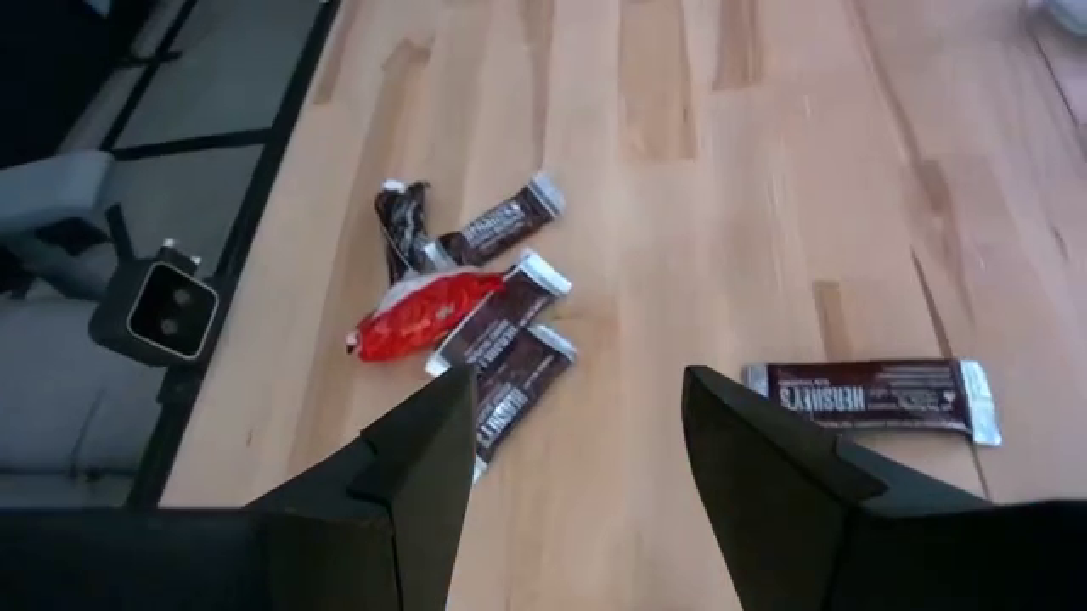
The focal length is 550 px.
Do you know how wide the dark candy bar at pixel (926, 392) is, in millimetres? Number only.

26

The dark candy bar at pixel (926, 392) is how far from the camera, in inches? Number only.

8.2

